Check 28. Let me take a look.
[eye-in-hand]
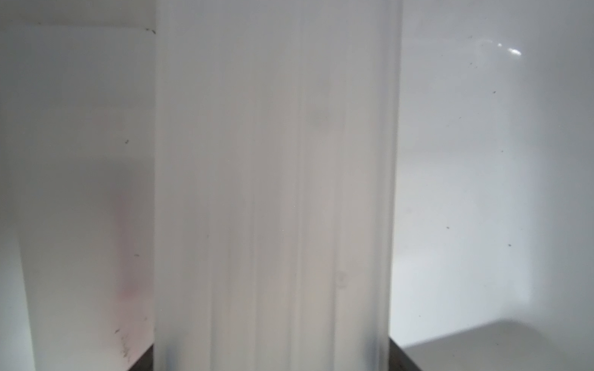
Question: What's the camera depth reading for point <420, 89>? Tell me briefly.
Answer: The distance from the camera to point <420, 89> is 16.3 cm.

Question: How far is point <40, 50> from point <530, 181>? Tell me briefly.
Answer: The distance from point <40, 50> to point <530, 181> is 28.3 cm.

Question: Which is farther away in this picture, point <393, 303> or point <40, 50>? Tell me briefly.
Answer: Between point <40, 50> and point <393, 303>, the one that lies farther from the camera is point <393, 303>.

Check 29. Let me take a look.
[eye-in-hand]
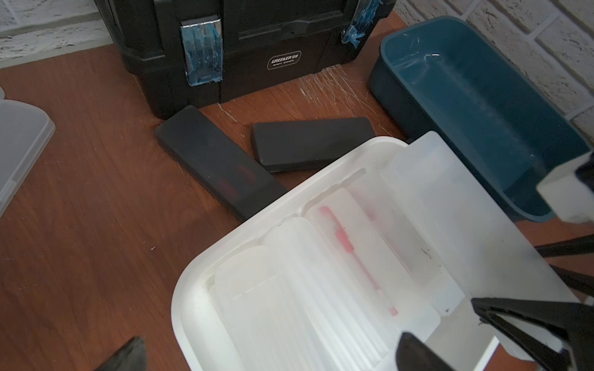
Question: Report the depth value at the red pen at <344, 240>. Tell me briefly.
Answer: From the viewpoint of this photo, the red pen at <344, 240> is 34.9 cm away.

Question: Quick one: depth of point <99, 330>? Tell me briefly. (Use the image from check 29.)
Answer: Point <99, 330> sits 24.4 cm from the camera.

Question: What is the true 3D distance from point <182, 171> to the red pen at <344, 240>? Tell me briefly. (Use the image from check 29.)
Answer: Taking depth into account, point <182, 171> and the red pen at <344, 240> are 23.9 cm apart.

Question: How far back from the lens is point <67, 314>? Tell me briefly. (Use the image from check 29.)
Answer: From the lens, point <67, 314> is about 24.2 cm away.

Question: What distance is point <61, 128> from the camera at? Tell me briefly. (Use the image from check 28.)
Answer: The depth of point <61, 128> is 11.1 cm.

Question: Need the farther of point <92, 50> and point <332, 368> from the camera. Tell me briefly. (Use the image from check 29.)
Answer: Given point <92, 50> and point <332, 368>, the farther one from the lens is point <92, 50>.

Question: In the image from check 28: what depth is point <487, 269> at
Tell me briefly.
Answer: Point <487, 269> appears at a camera distance of 17.9 cm.

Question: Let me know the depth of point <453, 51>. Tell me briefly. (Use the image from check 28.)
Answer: Point <453, 51> sits 16.7 cm from the camera.

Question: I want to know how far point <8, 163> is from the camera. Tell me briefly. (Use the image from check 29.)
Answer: Relative to the camera, point <8, 163> sits at a depth of 28.2 cm.

